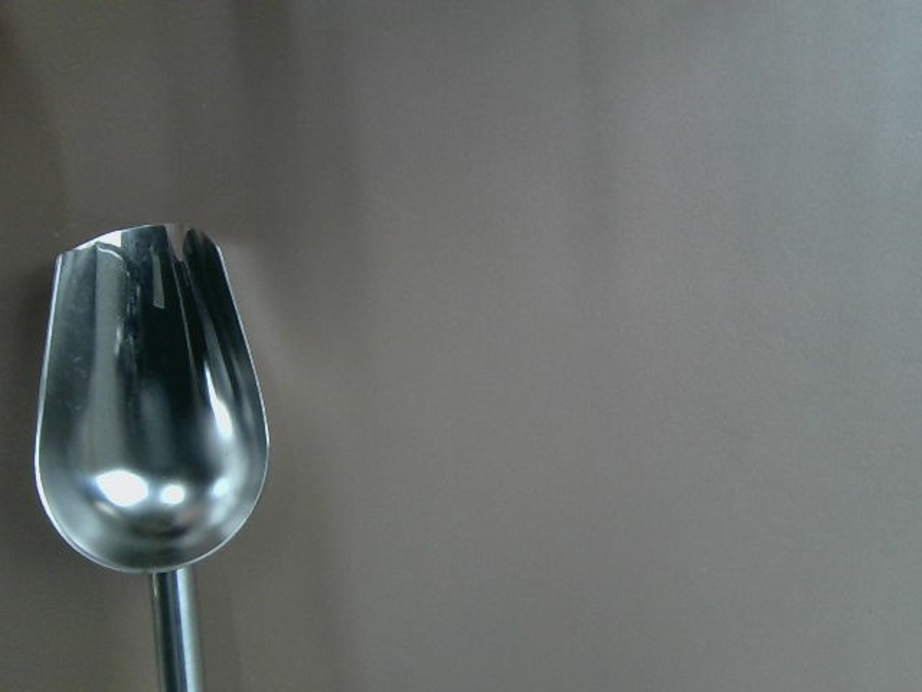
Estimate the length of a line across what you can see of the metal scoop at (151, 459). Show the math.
Real size ≈ 9.6 cm
Opposite edges: (35, 459), (267, 459)
Size in the image = 267 − 35 = 232 px
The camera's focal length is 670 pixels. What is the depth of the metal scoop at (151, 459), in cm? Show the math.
Depth = focal length × real size / size in the image = 670 × 9.6 / 232 = 27.7 cm
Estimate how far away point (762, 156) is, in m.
0.31
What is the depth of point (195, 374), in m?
0.29
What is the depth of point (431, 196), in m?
0.31
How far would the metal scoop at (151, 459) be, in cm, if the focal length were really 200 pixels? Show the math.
Depth = focal length × real size / size in the image = 200 × 9.6 / 232 = 8.3 cm
